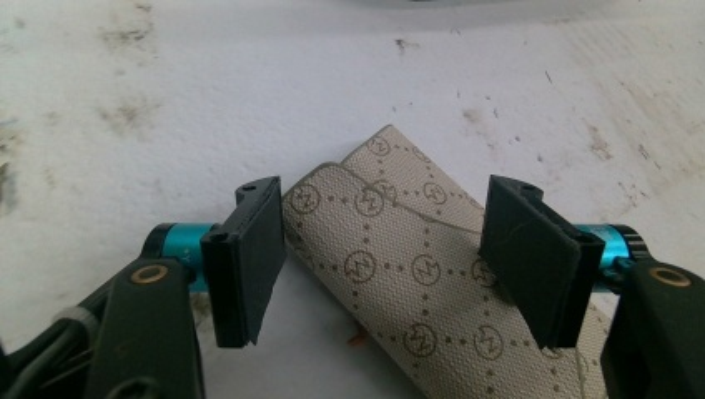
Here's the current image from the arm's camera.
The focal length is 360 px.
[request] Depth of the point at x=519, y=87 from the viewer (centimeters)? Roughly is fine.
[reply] 19 cm
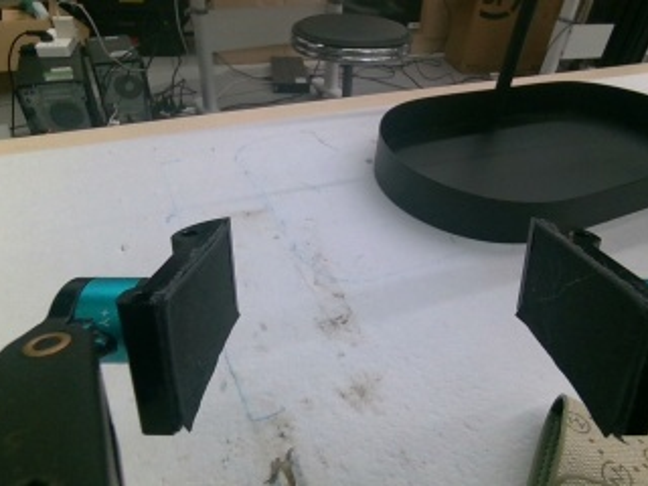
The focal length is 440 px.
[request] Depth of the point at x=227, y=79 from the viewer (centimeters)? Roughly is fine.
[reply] 223 cm
